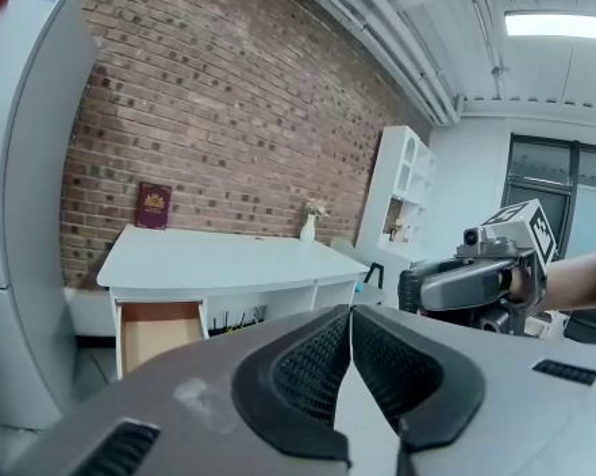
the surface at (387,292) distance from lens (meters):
1.597
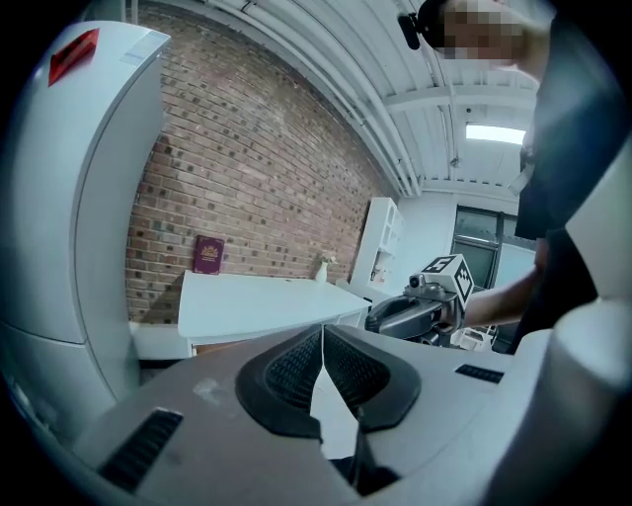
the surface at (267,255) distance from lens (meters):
1.079
